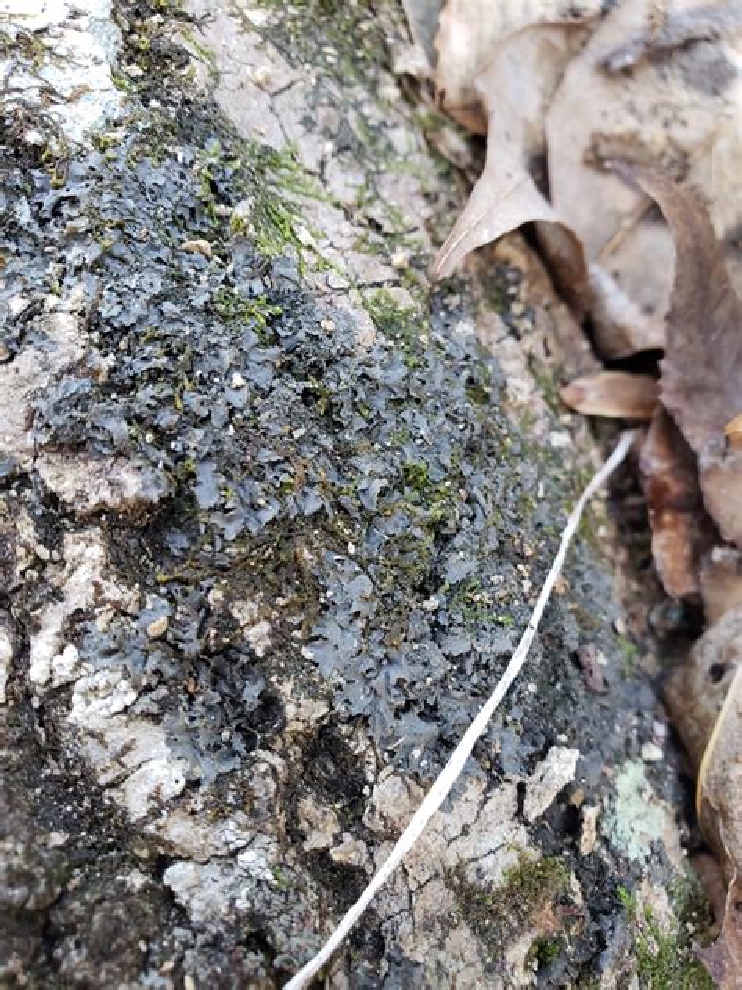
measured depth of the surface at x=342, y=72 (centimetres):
20.8
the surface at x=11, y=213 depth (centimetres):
17.5
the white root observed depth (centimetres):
17.7
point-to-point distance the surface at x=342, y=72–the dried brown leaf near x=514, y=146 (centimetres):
2.9
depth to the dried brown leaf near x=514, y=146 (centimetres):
20.8
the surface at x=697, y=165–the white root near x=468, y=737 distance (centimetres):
9.4
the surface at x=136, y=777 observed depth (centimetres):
16.6
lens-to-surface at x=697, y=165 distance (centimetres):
20.7
